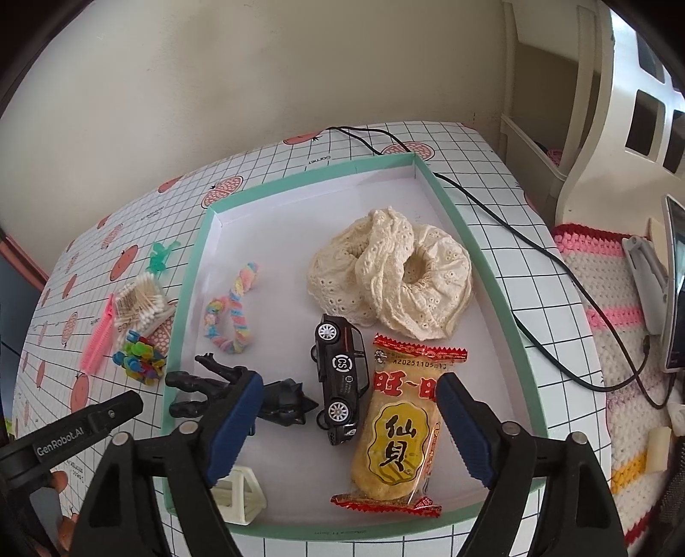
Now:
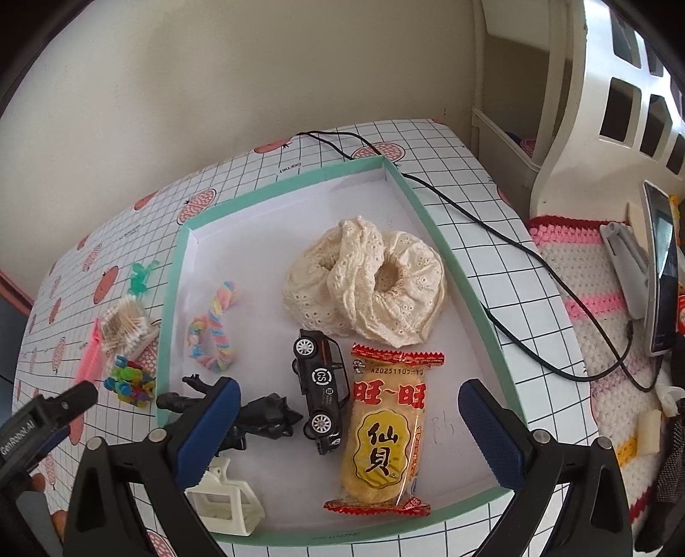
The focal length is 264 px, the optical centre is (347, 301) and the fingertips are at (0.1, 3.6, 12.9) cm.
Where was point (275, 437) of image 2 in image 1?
[286, 423]
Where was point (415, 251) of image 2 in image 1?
[444, 245]
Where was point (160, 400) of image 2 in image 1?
[169, 378]
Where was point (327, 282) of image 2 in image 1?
[355, 268]
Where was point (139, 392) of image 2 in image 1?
[148, 369]
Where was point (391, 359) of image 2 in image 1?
[414, 352]
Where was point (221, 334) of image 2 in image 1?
[240, 315]
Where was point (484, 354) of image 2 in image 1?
[507, 355]
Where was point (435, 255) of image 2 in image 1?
[463, 251]
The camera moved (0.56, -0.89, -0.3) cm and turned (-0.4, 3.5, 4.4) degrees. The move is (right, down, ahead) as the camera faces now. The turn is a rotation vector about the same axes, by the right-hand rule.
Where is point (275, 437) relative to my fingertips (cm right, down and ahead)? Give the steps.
Match in image 1: (286, 423)
Lens distortion: too large to triangulate
Depth by eye ~ 13.8 cm
Right of the camera ~ -4.3 cm
Down from the camera ~ 8.0 cm
Offset = (right, down, depth) - fingertips = (-4.3, 8.0, 13.8) - (0.1, 3.6, 12.9) = (-4.4, 4.4, 0.9) cm
Would closing now pinch that exact spot? no
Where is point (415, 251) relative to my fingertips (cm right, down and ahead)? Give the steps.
Match in image 1: (444, 245)
Lens distortion: too large to triangulate
Depth by eye ~ 16.4 cm
Right of the camera ~ 4.4 cm
Down from the camera ~ -3.2 cm
Offset = (right, down, depth) - fingertips = (4.4, -3.2, 16.4) - (0.1, 3.6, 12.9) = (4.3, -6.8, 3.5) cm
Would closing now pinch that exact spot? no
